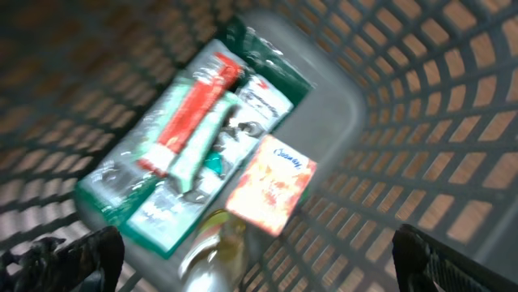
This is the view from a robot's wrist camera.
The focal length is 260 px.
What's the distance from the claw tips to the red packet seen at column 263, row 199? A rough figure will do. Say it as you would aloud.

Thirteen centimetres

If the gripper were to line up with the basket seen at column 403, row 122, would it shift left or right?

Right

How far away along the pointing direction is the basket from the gripper fingertips? A rough figure will do. Say it as you would aloud.

Nineteen centimetres

